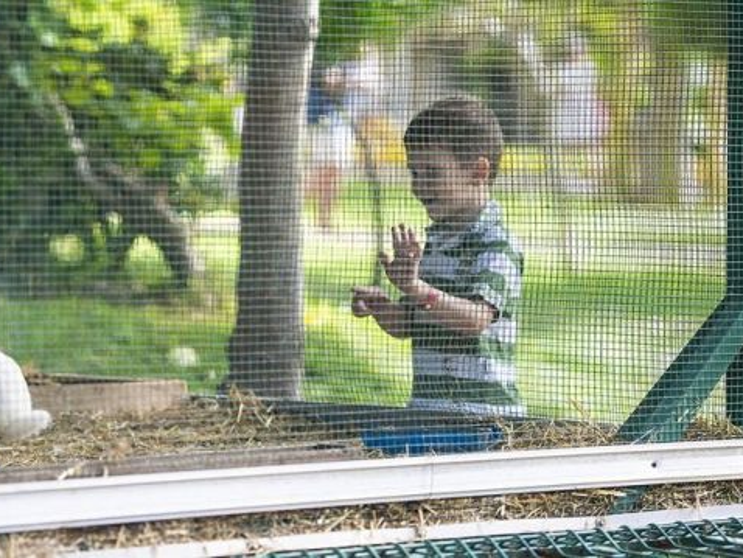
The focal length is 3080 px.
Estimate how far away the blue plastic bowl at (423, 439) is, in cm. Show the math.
Edge pixels: (362, 442), (503, 440)
True size ≈ 32.7 cm
Apparent size = sqrt((503 - 362)^2 + (442 - 440)^2) = 141 px
Depth = focal length * true size / apparent size = 3080 * 32.7 / 141 = 714.3 cm
